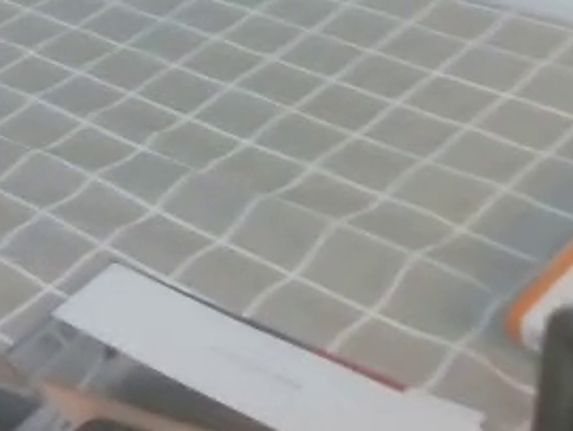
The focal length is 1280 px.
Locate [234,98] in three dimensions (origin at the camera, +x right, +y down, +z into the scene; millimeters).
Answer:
(-31, -69, 757)

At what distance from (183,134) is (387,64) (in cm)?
13.3

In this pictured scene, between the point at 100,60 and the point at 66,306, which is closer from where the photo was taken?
the point at 66,306

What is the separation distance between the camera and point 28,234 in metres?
0.67

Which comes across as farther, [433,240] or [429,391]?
[433,240]

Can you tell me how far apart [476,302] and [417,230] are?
0.195ft

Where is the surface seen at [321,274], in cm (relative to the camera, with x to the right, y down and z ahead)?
(1.7, 2.9, 62.4)

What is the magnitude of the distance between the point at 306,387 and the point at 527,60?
0.29m

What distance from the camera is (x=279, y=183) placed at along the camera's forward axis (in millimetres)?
686

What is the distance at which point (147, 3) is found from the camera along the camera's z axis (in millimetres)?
862

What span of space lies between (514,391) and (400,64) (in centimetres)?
27.2

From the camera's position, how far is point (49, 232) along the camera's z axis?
0.67 metres

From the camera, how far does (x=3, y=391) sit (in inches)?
22.63

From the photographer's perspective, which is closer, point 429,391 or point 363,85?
point 429,391

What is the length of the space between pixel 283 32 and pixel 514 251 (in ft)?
0.84

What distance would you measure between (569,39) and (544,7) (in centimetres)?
3.4

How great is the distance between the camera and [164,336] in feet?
1.96

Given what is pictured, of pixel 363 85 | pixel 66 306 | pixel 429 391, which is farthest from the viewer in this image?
pixel 363 85

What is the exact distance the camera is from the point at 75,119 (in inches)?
29.61

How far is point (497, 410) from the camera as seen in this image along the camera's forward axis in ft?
1.79

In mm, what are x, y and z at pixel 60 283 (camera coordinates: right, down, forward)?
(-112, 34, 633)

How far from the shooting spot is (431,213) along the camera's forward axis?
2.151 ft

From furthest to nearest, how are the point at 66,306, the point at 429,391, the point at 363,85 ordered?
the point at 363,85
the point at 66,306
the point at 429,391
